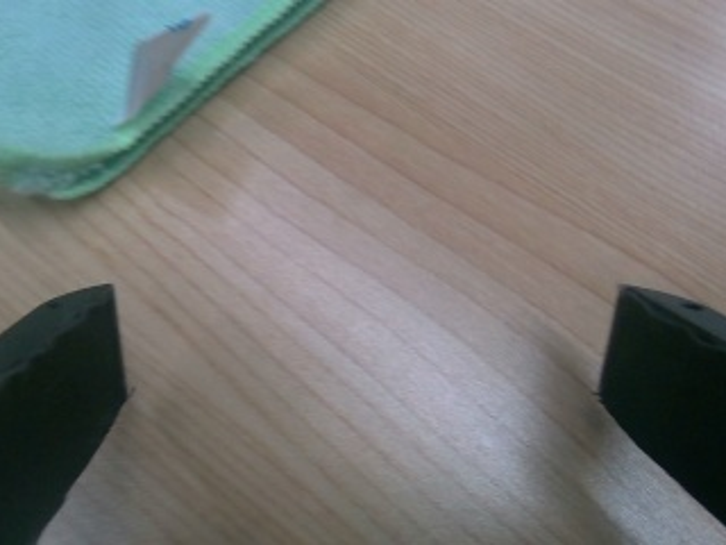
Q1. Compare pixel (461,505) with pixel (699,219): which one is closer to the camera?
A1. pixel (461,505)

Q2. The cloth at pixel (44,78) is how far from the camera? Report lengths in mm.
A2. 135

Q3. I'm trying to figure out how much farther back pixel (384,85) is than pixel (209,478). Any idea? Report lengths in mm.
A3. 42

Q4. From the camera, how far is pixel (688,112)? Report lengths in mm.
A4. 139

Q5. What's the depth to pixel (248,284)? Report lengths in mm.
A5. 113

